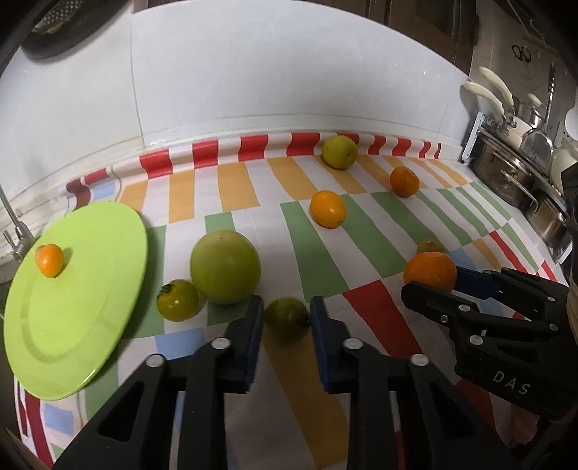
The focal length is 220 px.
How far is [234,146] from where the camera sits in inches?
10.55

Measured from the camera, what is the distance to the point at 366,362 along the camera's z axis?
0.068m

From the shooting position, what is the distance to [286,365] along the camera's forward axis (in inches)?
4.81

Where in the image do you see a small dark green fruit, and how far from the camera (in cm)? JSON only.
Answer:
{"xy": [287, 319], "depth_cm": 11.1}

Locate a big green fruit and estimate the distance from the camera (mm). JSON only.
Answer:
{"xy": [225, 266], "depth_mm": 128}

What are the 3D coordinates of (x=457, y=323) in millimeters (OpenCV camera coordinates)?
(87, 39, 83)

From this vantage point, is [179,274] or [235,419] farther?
[179,274]

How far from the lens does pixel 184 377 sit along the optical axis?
0.064 metres

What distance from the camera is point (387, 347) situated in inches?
5.14

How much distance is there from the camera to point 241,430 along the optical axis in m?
0.091

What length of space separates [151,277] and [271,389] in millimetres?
126

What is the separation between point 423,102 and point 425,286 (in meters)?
0.420

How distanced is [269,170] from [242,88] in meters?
0.124

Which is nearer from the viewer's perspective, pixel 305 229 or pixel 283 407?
pixel 283 407

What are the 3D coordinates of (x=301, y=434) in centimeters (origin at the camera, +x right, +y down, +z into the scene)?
(0.9, 10.7, 9.2)

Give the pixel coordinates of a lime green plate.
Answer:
(90, 296)

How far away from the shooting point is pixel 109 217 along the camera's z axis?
0.179 metres

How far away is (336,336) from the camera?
0.284 ft

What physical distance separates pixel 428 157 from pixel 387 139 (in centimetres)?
15.3

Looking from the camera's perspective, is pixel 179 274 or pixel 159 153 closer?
pixel 179 274
